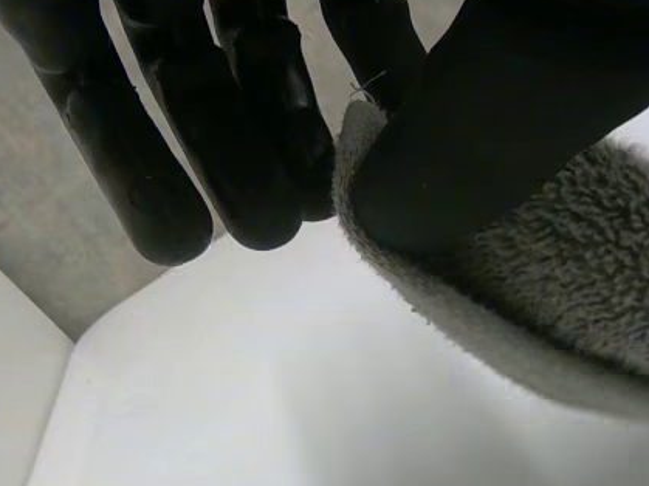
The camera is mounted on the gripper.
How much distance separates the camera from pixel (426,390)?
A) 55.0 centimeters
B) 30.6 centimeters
B
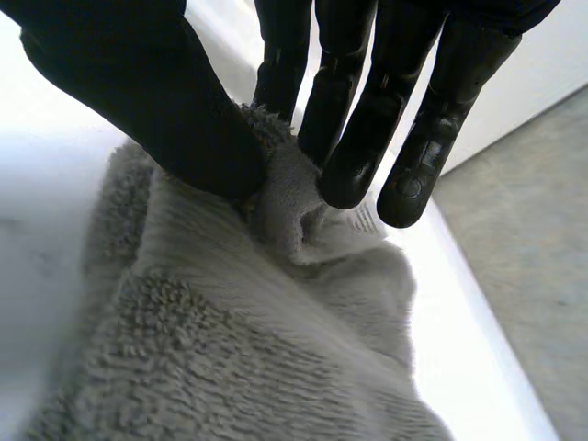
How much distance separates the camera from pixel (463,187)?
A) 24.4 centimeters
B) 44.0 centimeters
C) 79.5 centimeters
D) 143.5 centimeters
C
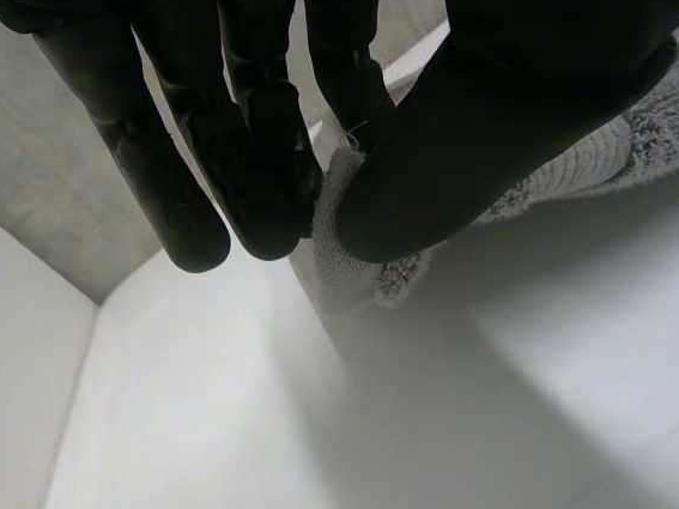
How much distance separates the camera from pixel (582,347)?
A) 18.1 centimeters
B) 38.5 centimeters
A
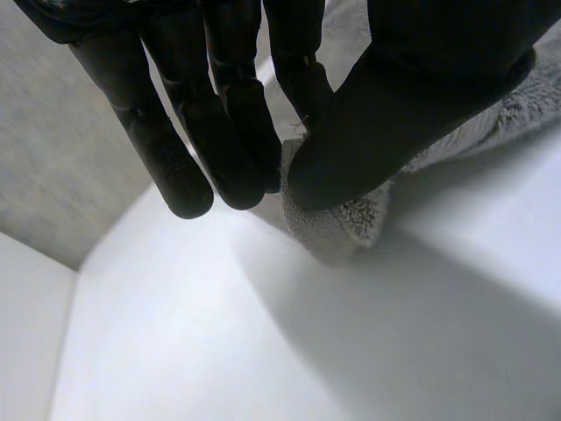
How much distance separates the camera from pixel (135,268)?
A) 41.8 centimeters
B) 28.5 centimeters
A
